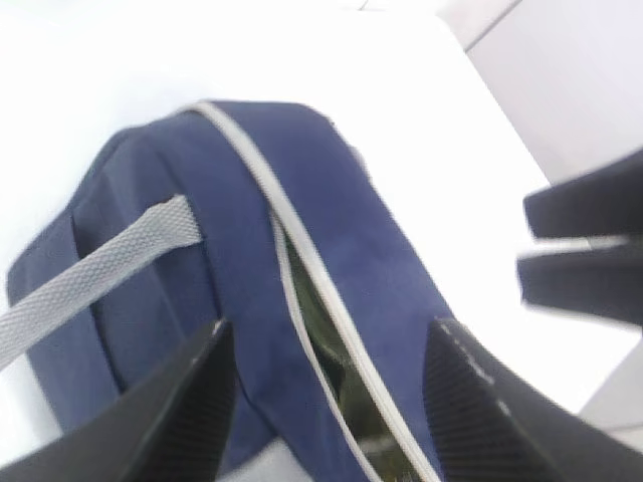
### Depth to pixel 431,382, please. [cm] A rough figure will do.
Around 11 cm.

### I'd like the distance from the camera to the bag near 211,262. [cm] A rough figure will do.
The bag near 211,262 sits about 18 cm away.

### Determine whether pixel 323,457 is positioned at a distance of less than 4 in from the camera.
no

